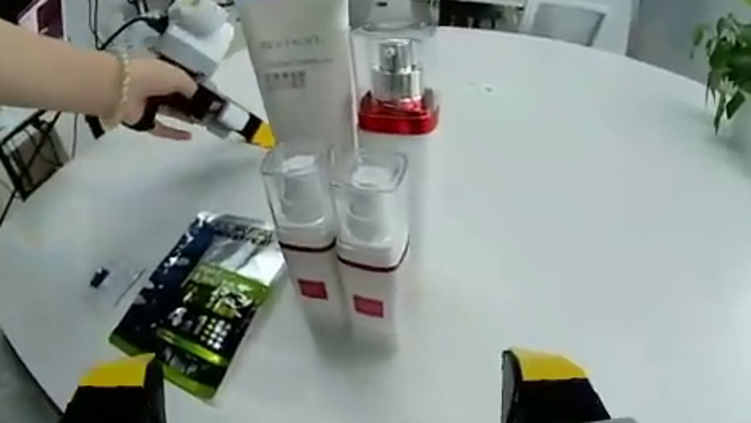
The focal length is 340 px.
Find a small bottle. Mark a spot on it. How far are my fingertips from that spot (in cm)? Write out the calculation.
Where the fingertips would meet: pixel (360, 348), depth ≈ 12.8 cm
Small bottle: pixel (366, 175), depth ≈ 12.9 cm
Ahead = object depth - fingertip depth = 12.9 - 12.8 = 0.1 cm
Right of the fingertips ≈ 0.2 cm
Down from the fingertips ≈ -6.8 cm
Distance = √(ahead² + right² + down²) = √(0.1² + 0.2² + (-6.8)²) = 6.8 cm
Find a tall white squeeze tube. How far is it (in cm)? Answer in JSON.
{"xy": [298, 33], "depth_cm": 15.2}
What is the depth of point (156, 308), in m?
0.236
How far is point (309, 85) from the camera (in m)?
0.166
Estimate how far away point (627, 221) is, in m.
0.235
